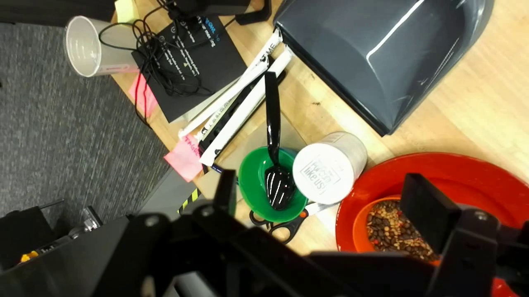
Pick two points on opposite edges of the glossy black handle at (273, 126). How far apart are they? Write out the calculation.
True size ≈ 13.4 cm
Opposite edges: (271, 71), (275, 164)
Size in the image = √((275 − 271)² + (164 − 71)²) = 93 px
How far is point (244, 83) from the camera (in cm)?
46.8
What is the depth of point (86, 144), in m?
2.457
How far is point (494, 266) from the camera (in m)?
0.082
